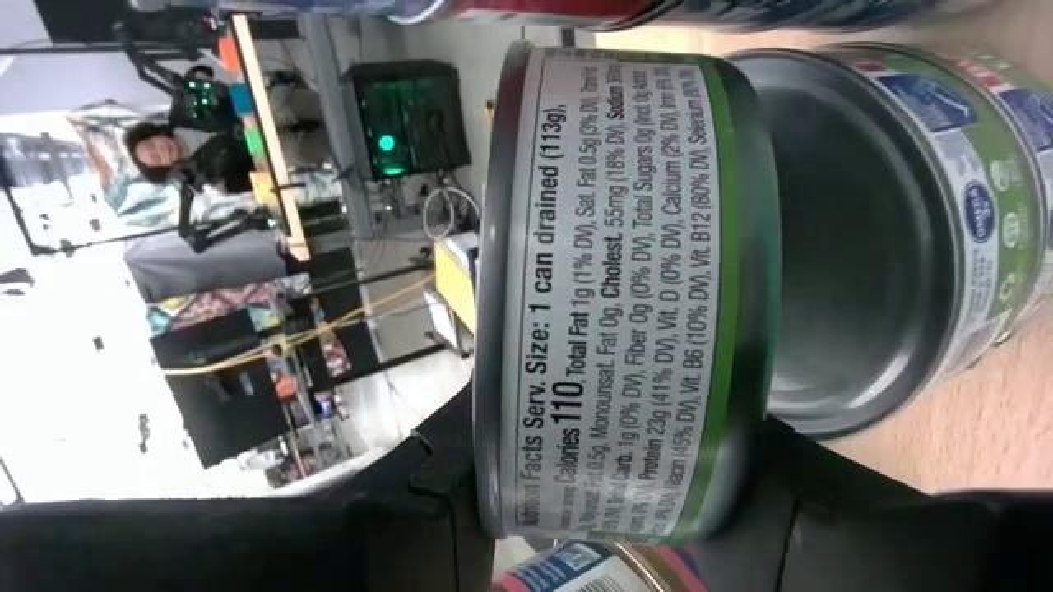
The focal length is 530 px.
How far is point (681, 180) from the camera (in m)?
0.063
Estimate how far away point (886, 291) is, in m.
0.092
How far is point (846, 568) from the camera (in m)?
0.049
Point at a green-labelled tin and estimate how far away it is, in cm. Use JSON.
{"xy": [630, 249], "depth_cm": 6.0}
